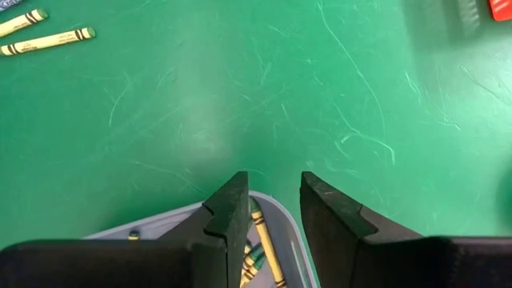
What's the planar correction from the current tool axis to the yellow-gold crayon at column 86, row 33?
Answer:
0.164 metres left, 0.066 metres up
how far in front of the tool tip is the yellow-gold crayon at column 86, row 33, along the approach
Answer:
0.159 metres
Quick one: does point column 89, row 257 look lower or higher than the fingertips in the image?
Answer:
lower
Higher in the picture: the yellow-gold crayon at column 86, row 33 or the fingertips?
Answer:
the yellow-gold crayon at column 86, row 33
